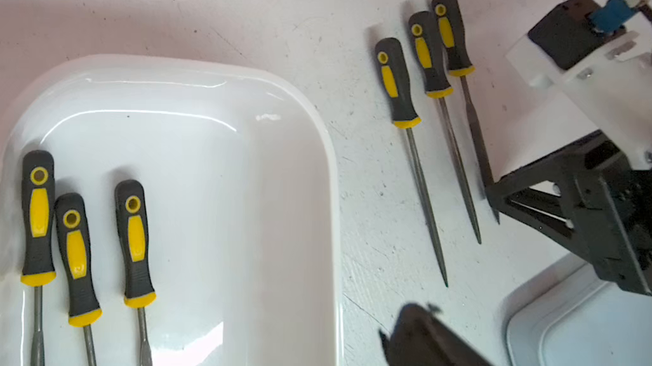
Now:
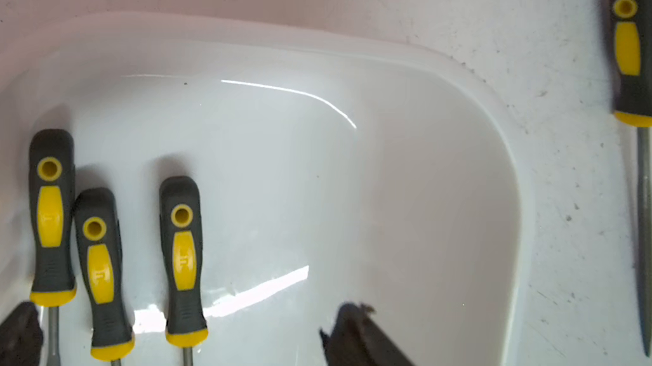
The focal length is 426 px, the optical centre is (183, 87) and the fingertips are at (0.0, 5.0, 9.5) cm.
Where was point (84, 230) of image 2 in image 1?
[63, 221]
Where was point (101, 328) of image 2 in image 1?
[77, 299]
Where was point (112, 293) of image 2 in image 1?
[85, 269]
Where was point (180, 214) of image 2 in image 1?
[132, 203]
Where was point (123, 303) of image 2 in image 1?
[92, 278]
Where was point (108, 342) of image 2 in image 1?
[82, 310]
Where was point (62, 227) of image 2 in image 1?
[48, 220]
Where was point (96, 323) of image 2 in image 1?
[73, 296]
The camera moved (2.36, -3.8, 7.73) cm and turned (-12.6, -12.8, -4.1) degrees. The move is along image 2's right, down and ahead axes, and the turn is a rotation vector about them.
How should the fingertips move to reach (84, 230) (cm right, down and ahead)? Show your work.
Same point in image 1: (63, 221)
Lens distortion: small
Without the rotation = (63, 221) rotated by (12.6, 12.8, 4.1) degrees = (159, 115)
Disparity in y = 115 − 230 = -115 px
Pixels from centre = 115 − 87 = 28 px
Depth = (focal length × move down − pixels from centre × move ahead) ÷ disparity = (426 × (-3.8) − 28 × 7.73) ÷ (-115) = (-1618.8 − 216.44) ÷ (-115) = -1835.24 ÷ (-115) = 16.0 cm
Right of the camera ≈ -3.7 cm
Down from the camera ≈ 5.0 cm
From the fingertips = (right, down, depth) − fingertips = (-3.7, 5.0, 16.0) − (0.0, 5.0, 9.5) = (-3.7, 0.0, 6.5) cm
If I closed now, would that point be between the fingertips? no
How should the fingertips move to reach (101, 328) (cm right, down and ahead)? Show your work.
Same point in image 1: (77, 299)
Lens distortion: small
Without the rotation = (77, 299) rotated by (12.6, 12.8, 4.1) degrees = (169, 183)
Disparity in y = 183 − 328 = -145 px
Pixels from centre = 183 − 87 = 96 px
Depth = (focal length × move down − pixels from centre × move ahead) ÷ disparity = (426 × (-3.8) − 96 × 7.73) ÷ (-145) = (-1618.8 − 742.08) ÷ (-145) = -2360.88 ÷ (-145) = 16.3 cm
Right of the camera ≈ -3.2 cm
Down from the camera ≈ 8.7 cm
From the fingertips = (right, down, depth) − fingertips = (-3.2, 8.7, 16.3) − (0.0, 5.0, 9.5) = (-3.2, 3.7, 6.8) cm
If I closed now, would that point be between the fingertips? no
